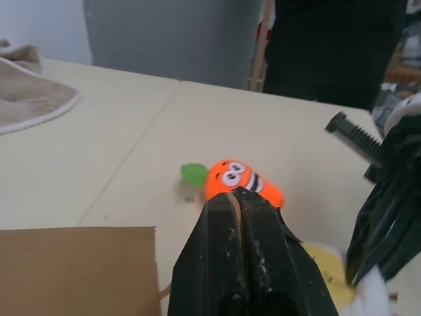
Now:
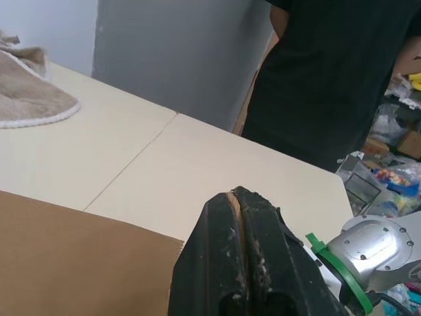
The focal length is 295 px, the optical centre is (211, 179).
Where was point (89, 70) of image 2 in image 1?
[88, 58]
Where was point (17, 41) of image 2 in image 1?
[7, 44]
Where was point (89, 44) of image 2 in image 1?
[82, 31]
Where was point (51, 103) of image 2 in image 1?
[51, 98]
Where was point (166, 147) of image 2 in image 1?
[173, 119]
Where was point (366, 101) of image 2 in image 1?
[386, 22]
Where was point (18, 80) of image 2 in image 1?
[15, 83]
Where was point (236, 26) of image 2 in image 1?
out of view
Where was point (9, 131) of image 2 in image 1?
[16, 134]
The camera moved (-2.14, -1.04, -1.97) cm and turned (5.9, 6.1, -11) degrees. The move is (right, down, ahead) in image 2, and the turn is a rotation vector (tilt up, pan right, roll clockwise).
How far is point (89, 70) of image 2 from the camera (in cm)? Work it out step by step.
Match in image 1: (88, 58)
Lens distortion: small
Corrected for the turn = (88, 58) rotated by (-5.9, -6.1, 11) degrees = (79, 63)
Disparity in x = 79 − 89 = -10 px
Pixels from centre = 79 − 211 = -132 px
Depth = (focal length × move right − pixels from centre × move ahead) ÷ disparity = (295 × (-2.14) − (-132) × (-1.97)) ÷ (-10) = (-631.3 − 260.04) ÷ (-10) = -891.34 ÷ (-10) = 89.1 cm
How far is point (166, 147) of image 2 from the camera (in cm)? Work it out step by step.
Match in image 1: (173, 119)
Lens distortion: small
Corrected for the turn = (173, 119) rotated by (-5.9, -6.1, 11) degrees = (151, 140)
Disparity in x = 151 − 166 = -15 px
Pixels from centre = 151 − 211 = -60 px
Depth = (focal length × move right − pixels from centre × move ahead) ÷ disparity = (295 × (-2.14) − (-60) × (-1.97)) ÷ (-15) = (-631.3 − 118.2) ÷ (-15) = -749.5 ÷ (-15) = 50.0 cm
